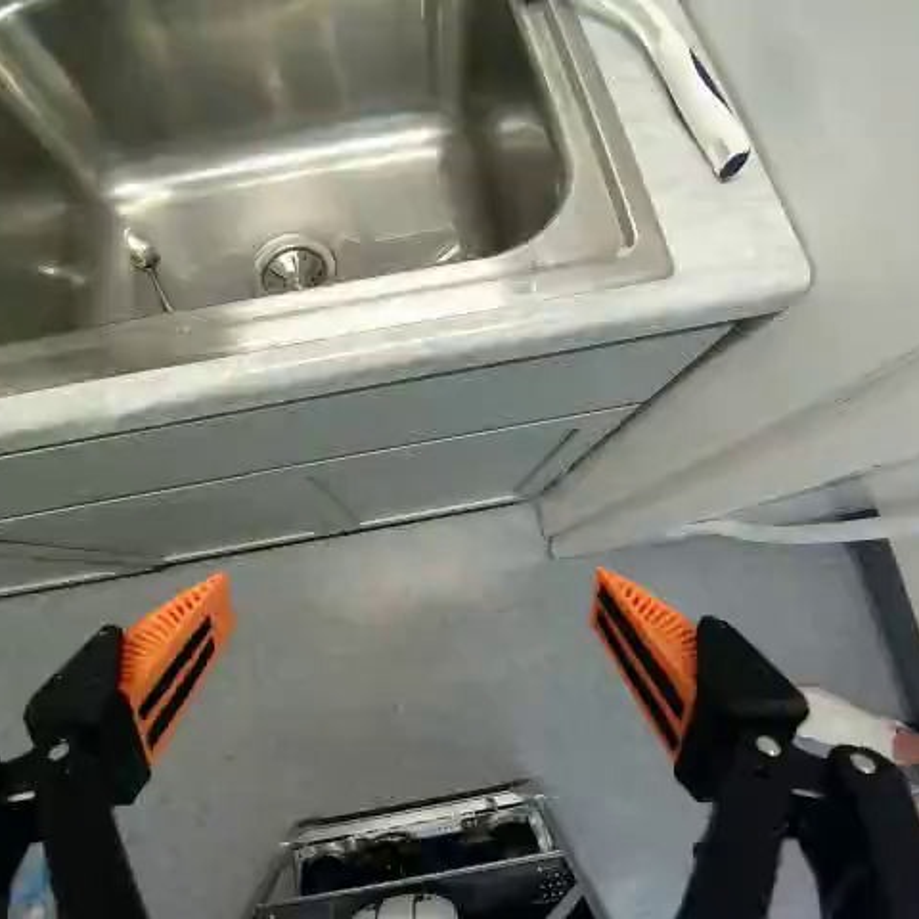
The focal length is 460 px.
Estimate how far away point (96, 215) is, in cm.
54.9
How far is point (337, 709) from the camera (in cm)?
106.8
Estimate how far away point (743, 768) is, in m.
0.098
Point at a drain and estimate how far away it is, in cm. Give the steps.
Pixel: (290, 263)
Edge pixels: (256, 269), (332, 257)
Size in the image = √((332 − 256)² + (269 − 257)²) = 77 px
True size ≈ 9.5 cm
Distance from the camera = focal length × true size ÷ size in the image = 460 × 9.5 ÷ 77 = 56.8 cm
